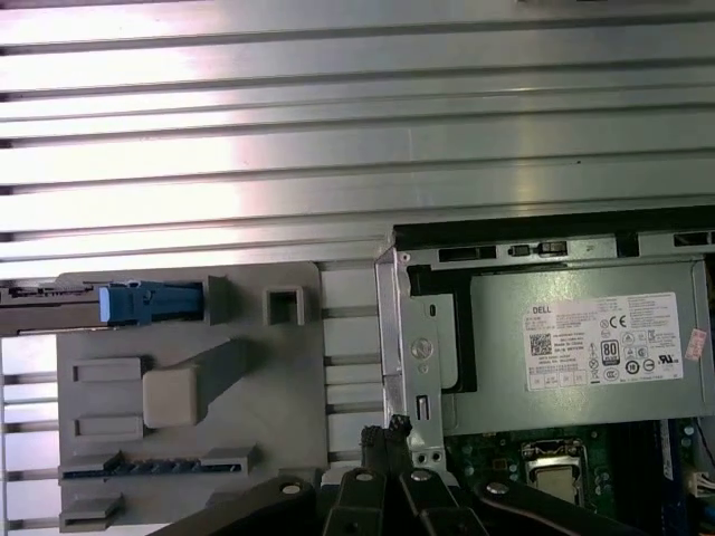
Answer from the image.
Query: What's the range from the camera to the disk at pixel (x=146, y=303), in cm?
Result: I'd estimate 24.0 cm.
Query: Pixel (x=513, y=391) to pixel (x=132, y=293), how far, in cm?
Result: I'd say 19.3 cm.
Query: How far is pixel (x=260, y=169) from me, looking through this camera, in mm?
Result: 372 mm from the camera.
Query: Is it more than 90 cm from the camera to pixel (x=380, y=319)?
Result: No.
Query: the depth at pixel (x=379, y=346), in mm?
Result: Its depth is about 369 mm.
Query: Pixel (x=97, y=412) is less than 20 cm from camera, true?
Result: No.
